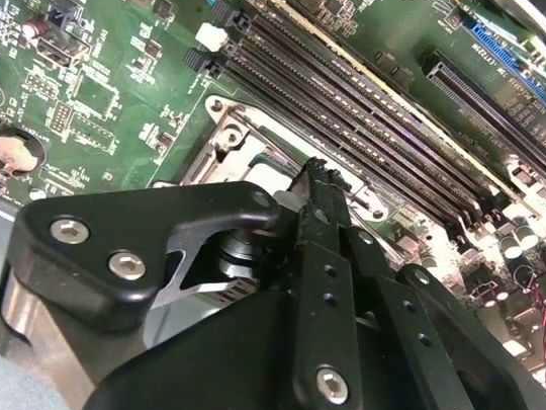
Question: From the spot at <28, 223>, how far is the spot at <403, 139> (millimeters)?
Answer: They're about 145 mm apart.

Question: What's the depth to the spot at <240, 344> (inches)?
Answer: 2.8 in or so.

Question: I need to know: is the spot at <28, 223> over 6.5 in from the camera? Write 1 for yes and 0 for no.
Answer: 0

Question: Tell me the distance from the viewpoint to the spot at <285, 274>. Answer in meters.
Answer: I'd estimate 0.098 m.

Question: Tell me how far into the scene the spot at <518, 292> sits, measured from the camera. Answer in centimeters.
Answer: About 21.9 cm from the camera.

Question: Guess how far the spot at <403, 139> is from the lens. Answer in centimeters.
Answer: 17.1 cm.

